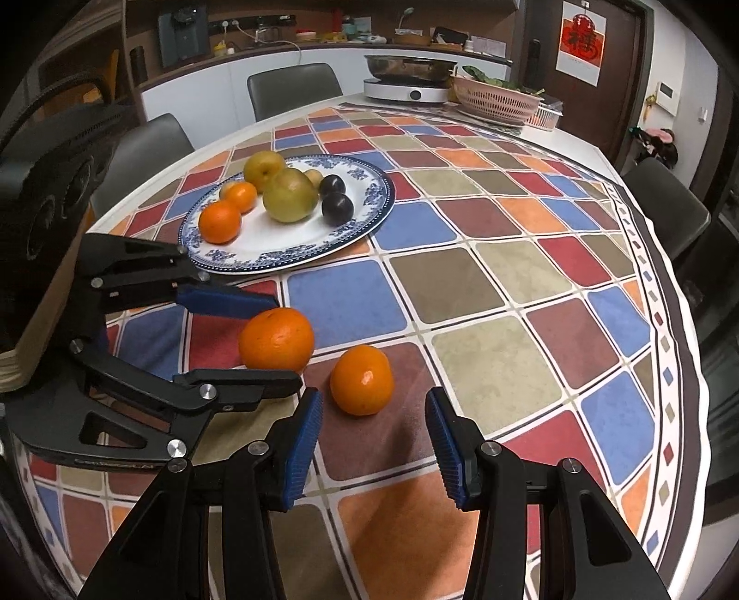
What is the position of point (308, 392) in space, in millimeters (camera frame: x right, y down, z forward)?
(-27, 31, 113)

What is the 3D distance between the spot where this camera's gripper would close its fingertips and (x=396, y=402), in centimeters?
2.0

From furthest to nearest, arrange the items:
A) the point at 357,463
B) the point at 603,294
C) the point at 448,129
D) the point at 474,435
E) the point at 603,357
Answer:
1. the point at 448,129
2. the point at 603,294
3. the point at 603,357
4. the point at 357,463
5. the point at 474,435

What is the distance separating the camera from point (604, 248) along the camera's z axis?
240 mm

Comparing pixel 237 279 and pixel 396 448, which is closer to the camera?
pixel 396 448

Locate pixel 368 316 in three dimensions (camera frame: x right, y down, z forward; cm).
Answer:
(-0.3, -0.1, 17.8)

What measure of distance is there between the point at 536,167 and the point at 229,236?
45.0 centimetres

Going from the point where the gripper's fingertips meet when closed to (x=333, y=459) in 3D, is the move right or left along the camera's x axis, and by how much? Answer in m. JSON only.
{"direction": "left", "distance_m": 0.021}

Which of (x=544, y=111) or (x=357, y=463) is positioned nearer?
(x=357, y=463)

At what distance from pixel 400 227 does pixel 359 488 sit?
0.655 ft

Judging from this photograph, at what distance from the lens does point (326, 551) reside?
0.318 feet

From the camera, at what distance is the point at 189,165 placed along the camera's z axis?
0.375 metres

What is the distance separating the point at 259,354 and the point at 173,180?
1.402 ft

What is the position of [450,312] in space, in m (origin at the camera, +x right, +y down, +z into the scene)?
(0.049, -0.004, 0.180)

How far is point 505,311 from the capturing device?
181 millimetres

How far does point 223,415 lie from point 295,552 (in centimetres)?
8.3

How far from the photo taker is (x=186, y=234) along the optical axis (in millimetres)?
220

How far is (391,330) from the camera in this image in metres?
0.172

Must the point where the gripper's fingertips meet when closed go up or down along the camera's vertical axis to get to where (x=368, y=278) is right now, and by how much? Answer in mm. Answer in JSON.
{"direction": "up", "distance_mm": 64}

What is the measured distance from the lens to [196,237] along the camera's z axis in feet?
0.718

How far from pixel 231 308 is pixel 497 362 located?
15.5 cm

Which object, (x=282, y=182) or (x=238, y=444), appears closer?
(x=238, y=444)

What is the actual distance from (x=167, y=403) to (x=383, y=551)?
11.1cm

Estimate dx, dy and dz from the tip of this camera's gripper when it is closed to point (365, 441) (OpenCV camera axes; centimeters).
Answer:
(-0.5, 2.4, 0.2)

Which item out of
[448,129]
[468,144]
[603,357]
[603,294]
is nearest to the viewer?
[603,357]

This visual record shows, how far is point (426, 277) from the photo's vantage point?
0.655ft

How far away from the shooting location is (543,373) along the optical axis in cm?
15.3
